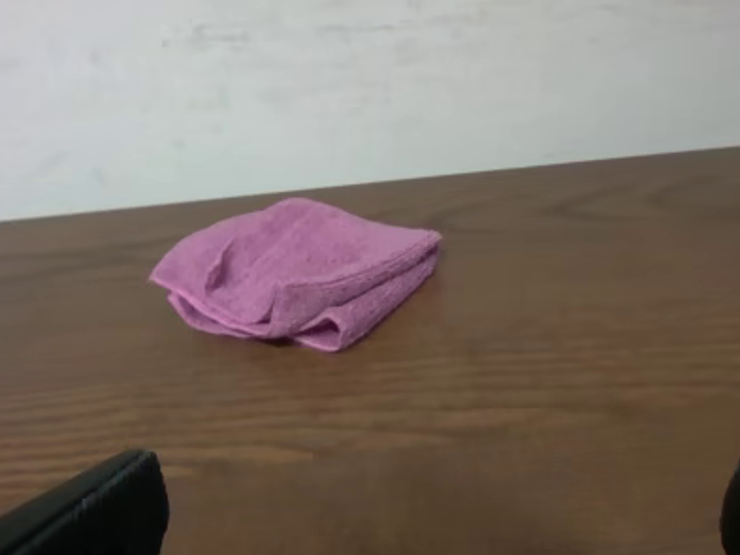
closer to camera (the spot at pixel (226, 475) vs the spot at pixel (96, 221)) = spot at pixel (226, 475)
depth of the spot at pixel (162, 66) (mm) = 606
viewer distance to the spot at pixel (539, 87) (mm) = 607
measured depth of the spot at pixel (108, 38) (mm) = 597
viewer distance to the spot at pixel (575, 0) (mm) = 573
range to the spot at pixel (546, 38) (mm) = 589
